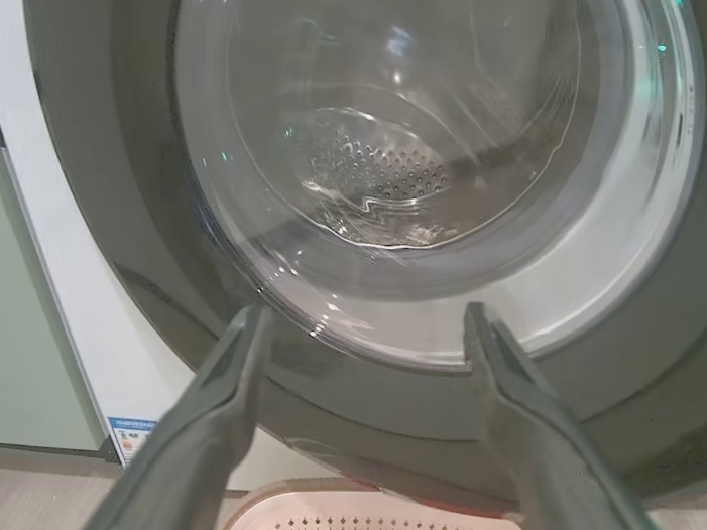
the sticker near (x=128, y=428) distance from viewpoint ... 55.9 centimeters
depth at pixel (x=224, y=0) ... 33.2 centimeters
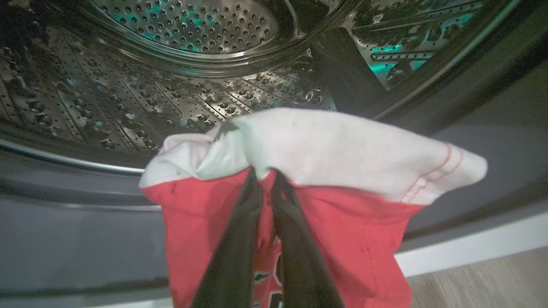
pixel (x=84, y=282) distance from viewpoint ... 11.2 centimeters
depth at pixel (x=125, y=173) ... 16.4 centimeters
